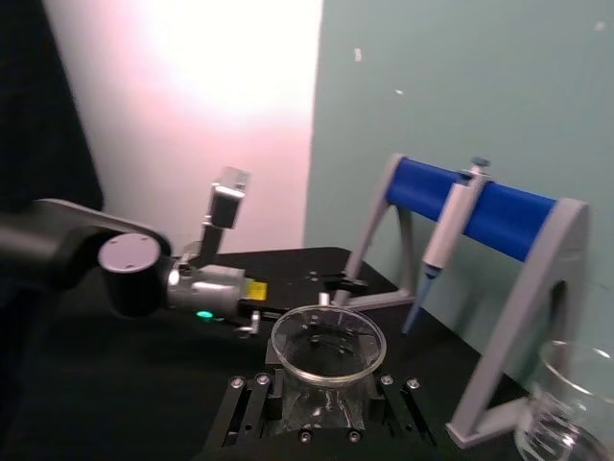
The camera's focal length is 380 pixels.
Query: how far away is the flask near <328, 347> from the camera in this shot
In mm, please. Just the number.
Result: 174
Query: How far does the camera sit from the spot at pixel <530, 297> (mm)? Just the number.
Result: 366
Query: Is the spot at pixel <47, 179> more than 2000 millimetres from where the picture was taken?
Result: no
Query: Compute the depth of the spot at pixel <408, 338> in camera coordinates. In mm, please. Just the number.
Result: 592
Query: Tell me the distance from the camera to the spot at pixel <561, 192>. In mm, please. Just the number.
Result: 449
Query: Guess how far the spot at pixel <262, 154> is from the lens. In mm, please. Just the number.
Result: 1096
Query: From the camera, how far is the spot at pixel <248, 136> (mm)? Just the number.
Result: 1066
